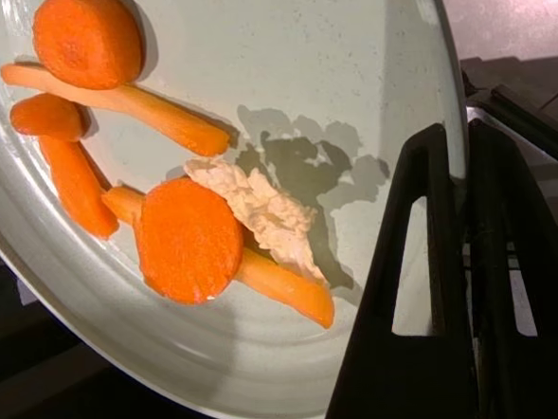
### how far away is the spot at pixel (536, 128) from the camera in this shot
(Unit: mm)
That's 480 millimeters.

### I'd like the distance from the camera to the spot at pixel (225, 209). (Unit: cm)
The camera is 18.6 centimeters from the spot at pixel (225, 209).

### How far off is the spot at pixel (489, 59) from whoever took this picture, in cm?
67.9 centimeters from the camera.

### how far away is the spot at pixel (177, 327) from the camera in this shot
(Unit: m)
I'd estimate 0.224 meters.

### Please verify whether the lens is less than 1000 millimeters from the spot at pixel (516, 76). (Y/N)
Y

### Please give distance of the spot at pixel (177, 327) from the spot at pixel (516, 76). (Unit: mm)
About 573 millimeters.

